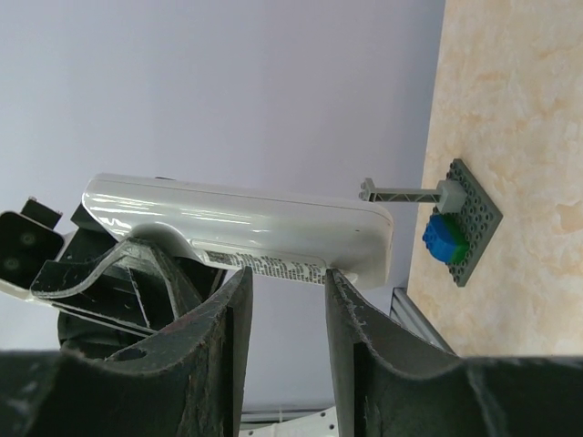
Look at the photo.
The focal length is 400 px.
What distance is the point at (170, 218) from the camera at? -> Approximately 155 mm.
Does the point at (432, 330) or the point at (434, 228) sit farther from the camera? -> The farther one is the point at (432, 330).
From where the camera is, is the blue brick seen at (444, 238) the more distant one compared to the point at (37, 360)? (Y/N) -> Y
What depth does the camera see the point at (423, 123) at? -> Around 690 mm.
